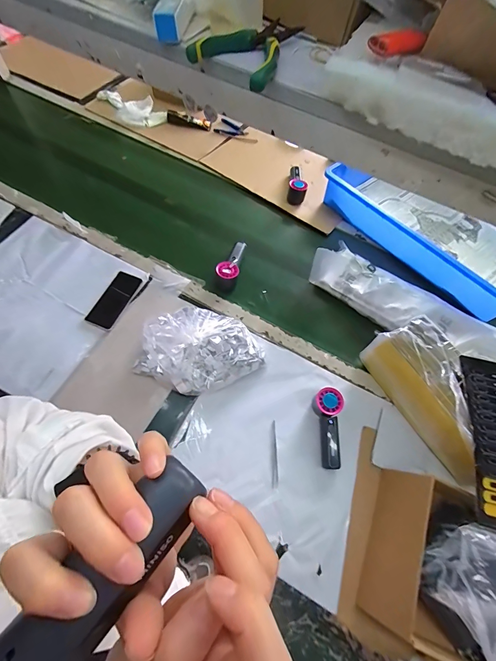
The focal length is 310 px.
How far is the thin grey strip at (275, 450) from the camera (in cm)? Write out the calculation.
Opposite edges: (273, 420), (275, 489)
True size across the view ≈ 14.3 cm
Size in the image = √((275 − 273)² + (489 − 420)²) = 69 px
Depth = focal length × true size ÷ size in the image = 310 × 14.3 ÷ 69 = 64.2 cm
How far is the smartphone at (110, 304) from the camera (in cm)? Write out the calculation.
Opposite edges: (131, 274), (95, 325)
True size across the view ≈ 15.4 cm
Size in the image = √((131 − 95)² + (325 − 274)²) = 62 px
Depth = focal length × true size ÷ size in the image = 310 × 15.4 ÷ 62 = 77.0 cm
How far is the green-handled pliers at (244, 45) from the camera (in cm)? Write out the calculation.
Opposite edges: (186, 54), (303, 27)
True size across the view ≈ 14.3 cm
Size in the image = √((303 − 186)² + (54 − 27)²) = 120 px
Depth = focal length × true size ÷ size in the image = 310 × 14.3 ÷ 120 = 36.9 cm
